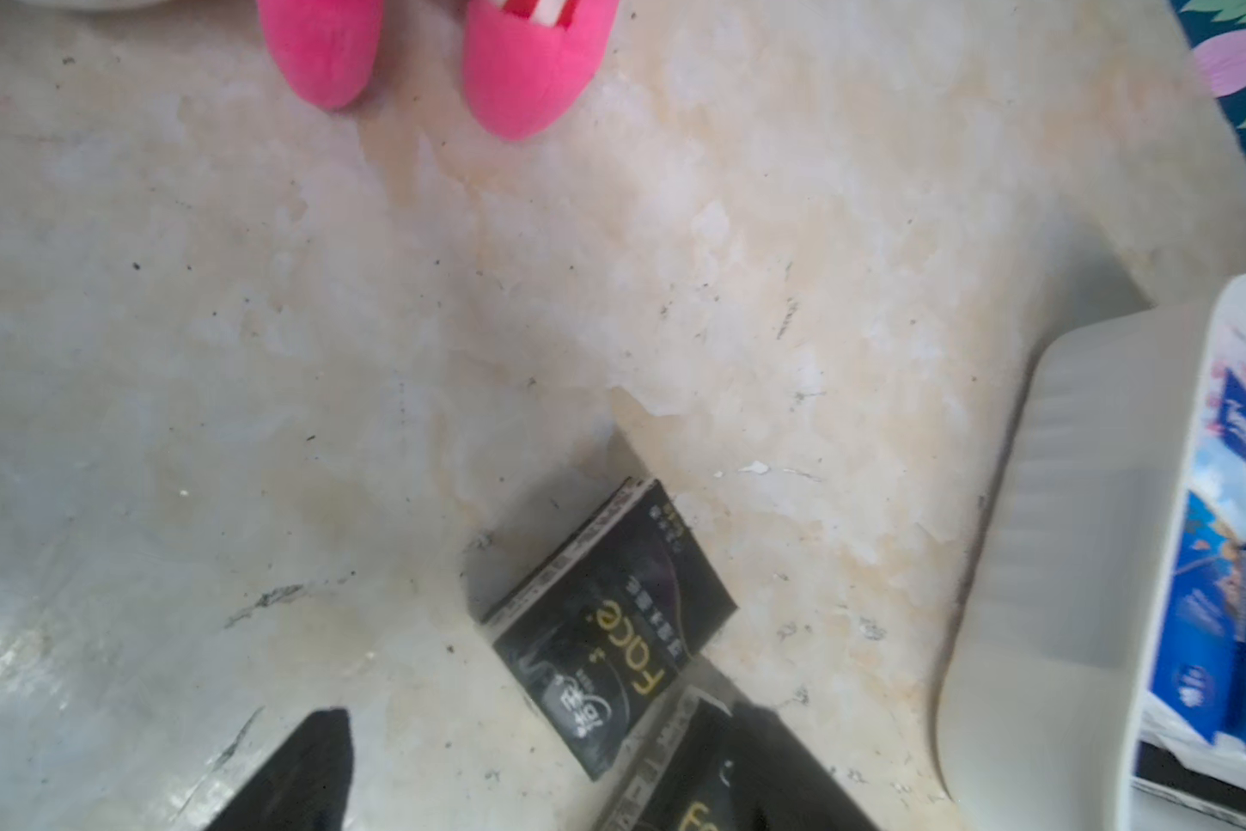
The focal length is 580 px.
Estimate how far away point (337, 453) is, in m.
0.150
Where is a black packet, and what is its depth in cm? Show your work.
Location: (603, 624)
Opposite edges: (535, 704), (697, 546)
Span in the image = √((697 - 535)² + (704 - 546)²) = 226 px
True span ≈ 5.9 cm
Distance from the camera = focal length · true span / span in the image = 580 · 5.9 / 226 = 15.1 cm
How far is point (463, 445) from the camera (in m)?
0.164
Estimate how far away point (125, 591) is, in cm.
13.0
